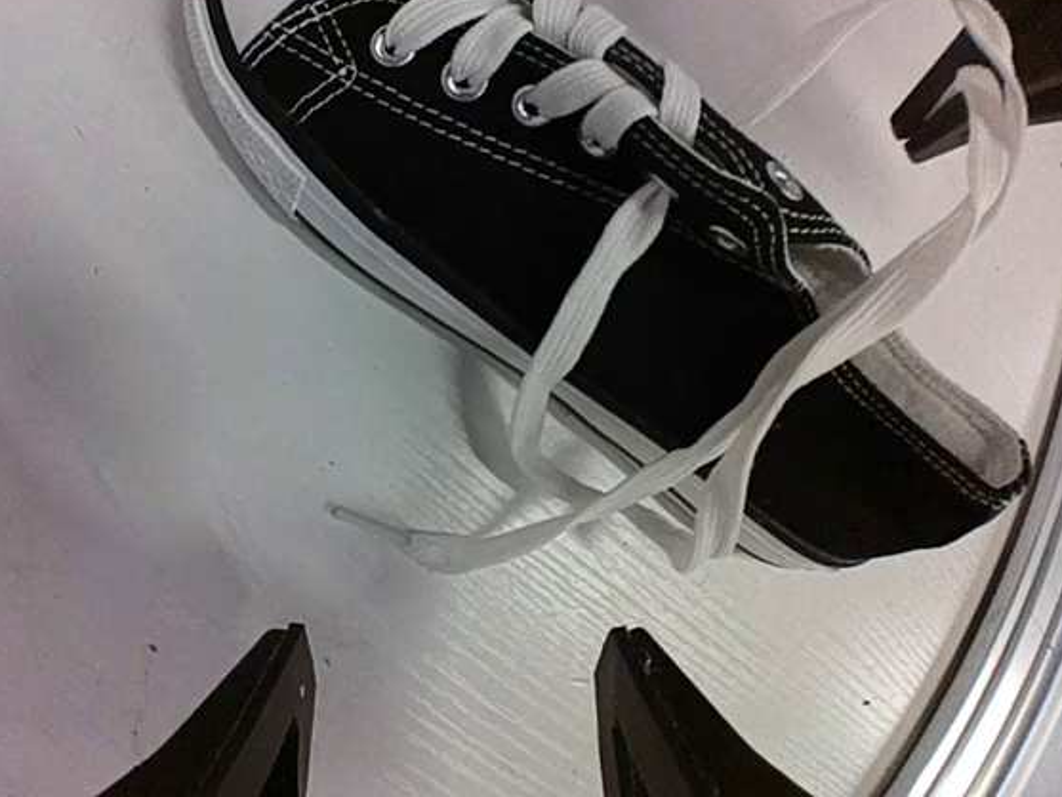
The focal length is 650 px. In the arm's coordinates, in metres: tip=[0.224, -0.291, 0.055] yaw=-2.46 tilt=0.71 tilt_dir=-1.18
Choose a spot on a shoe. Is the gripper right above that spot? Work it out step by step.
Shoe: at (529, 182)
Spot straight below the gripper: (412, 597)
Offset right in the image ≈ 0.018 m
Offset up in the image ≈ 0.090 m
Image right, in the arm's axes = (cos(yaw), sin(yaw)) = (cos(-2.46), sin(-2.46)) = (-0.777, -0.630)
Image up, in the arm's axes = (-sin(yaw), cos(yaw)) = (0.630, -0.777)
Move = offset right * image right + offset up * image up = 0.018 * (-0.777, -0.630) + 0.090 * (0.630, -0.777) = (0.043, -0.081) m
New position = tip + move = (0.224, -0.291) + (0.043, -0.081) = (0.267, -0.372) m
Length of the move = sqrt(0.043^2 + (-0.081)^2) = 0.092 m
Lined up (within 0.02 m)? 0.092 >= 0.02, so no
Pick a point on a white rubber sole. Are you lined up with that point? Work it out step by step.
White rubber sole: at (279, 168)
Spot straight below the gripper: (412, 597)
Offset right in the image ≈ -0.036 m
Offset up in the image ≈ 0.096 m
Image right, in the arm's axes = (cos(yaw), sin(yaw)) = (cos(-2.46), sin(-2.46)) = (-0.777, -0.630)
Image up, in the arm's axes = (-sin(yaw), cos(yaw)) = (0.630, -0.777)
Move = offset right * image right + offset up * image up = -0.036 * (-0.777, -0.630) + 0.096 * (0.630, -0.777) = (0.088, -0.052) m
New position = tip + move = (0.224, -0.291) + (0.088, -0.052) = (0.312, -0.343) m
Length of the move = sqrt(0.088^2 + (-0.052)^2) = 0.102 m
Lined up (within 0.02 m)? 0.102 >= 0.02, so no
